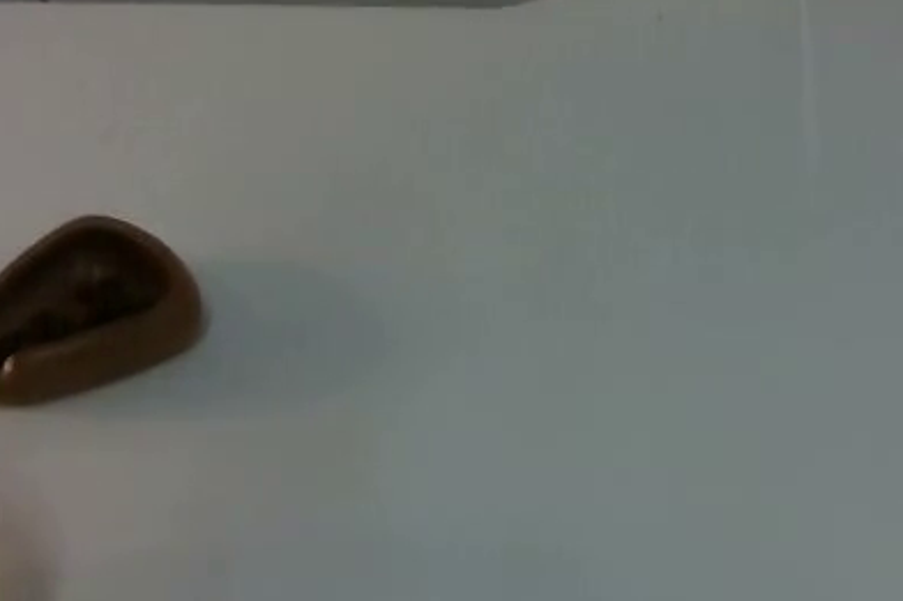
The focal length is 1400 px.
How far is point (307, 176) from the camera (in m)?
0.62
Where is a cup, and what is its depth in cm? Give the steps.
Location: (74, 307)
Edge pixels: (37, 242), (96, 387)
Apparent size = √((96 - 37)² + (387 - 242)²) = 157 px
Physical size ≈ 6.1 cm
Depth = focal length · physical size / apparent size = 1400 · 6.1 / 157 = 54.4 cm
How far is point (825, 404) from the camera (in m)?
0.53
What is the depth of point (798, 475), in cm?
50.5
